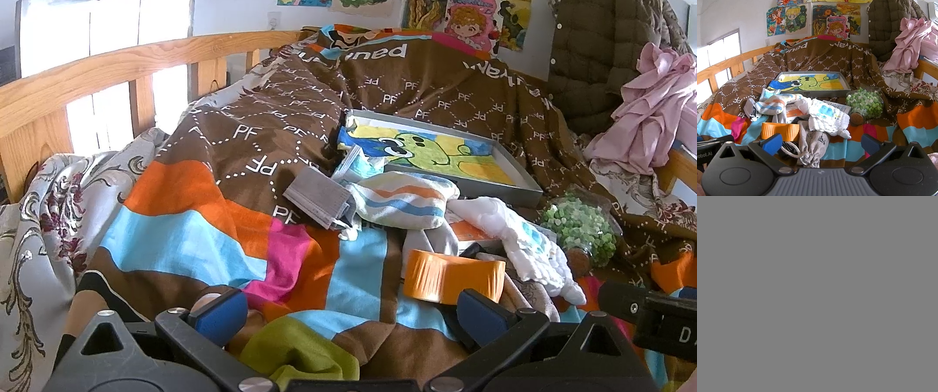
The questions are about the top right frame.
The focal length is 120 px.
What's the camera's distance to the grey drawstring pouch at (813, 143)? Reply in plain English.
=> Relative to the camera, the grey drawstring pouch at (813, 143) sits at a depth of 25.0 cm.
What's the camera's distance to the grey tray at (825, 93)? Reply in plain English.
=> Relative to the camera, the grey tray at (825, 93) sits at a depth of 51.3 cm.
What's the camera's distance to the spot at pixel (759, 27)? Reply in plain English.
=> Relative to the camera, the spot at pixel (759, 27) sits at a depth of 127.5 cm.
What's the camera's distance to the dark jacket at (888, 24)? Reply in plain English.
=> Relative to the camera, the dark jacket at (888, 24) sits at a depth of 71.2 cm.
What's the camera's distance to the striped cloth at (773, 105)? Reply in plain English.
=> Relative to the camera, the striped cloth at (773, 105) sits at a depth of 35.4 cm.
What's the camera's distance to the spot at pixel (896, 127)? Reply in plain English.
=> Relative to the camera, the spot at pixel (896, 127) sits at a depth of 28.4 cm.
